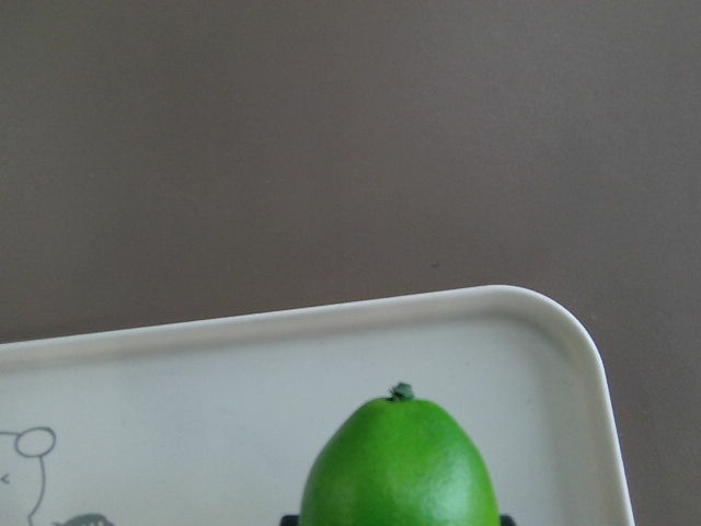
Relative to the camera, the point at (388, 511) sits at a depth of 11.5 centimetres.
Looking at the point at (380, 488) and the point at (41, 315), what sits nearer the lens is the point at (380, 488).
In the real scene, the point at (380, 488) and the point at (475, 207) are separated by 12.4 centimetres, point to point.
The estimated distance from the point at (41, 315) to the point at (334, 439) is 16.6 centimetres.
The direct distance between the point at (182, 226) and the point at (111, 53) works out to 10.1 centimetres.
